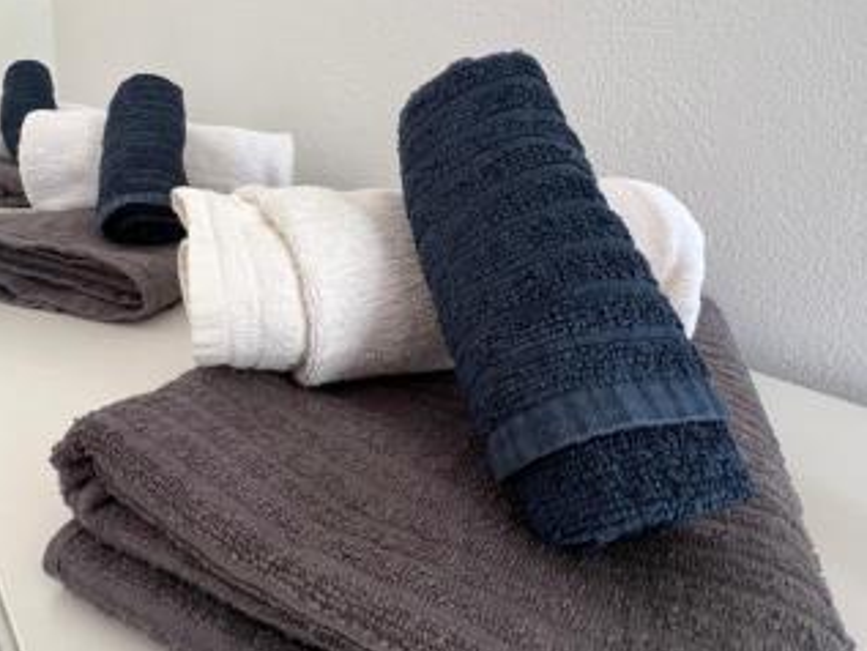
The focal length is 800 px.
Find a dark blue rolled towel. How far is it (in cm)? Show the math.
Location: (559, 315)
Opposite edges: (444, 75), (652, 523)
Size in the image = √((652 − 444)² + (523 − 75)²) = 494 px
Physical size ≈ 26.3 cm
Distance = focal length × physical size ÷ size in the image = 800 × 26.3 ÷ 494 = 42.6 cm
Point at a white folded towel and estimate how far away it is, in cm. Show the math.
Location: (359, 277)
Opposite edges: (184, 288), (698, 250)
Size in the image = √((698 − 184)² + (288 − 250)²) = 515 px
Physical size ≈ 34.5 cm
Distance = focal length × physical size ÷ size in the image = 800 × 34.5 ÷ 515 = 53.6 cm
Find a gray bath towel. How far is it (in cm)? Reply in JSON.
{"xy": [36, 263], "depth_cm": 75.5}
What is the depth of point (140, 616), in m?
0.41
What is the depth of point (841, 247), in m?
0.65
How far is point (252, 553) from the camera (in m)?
0.38
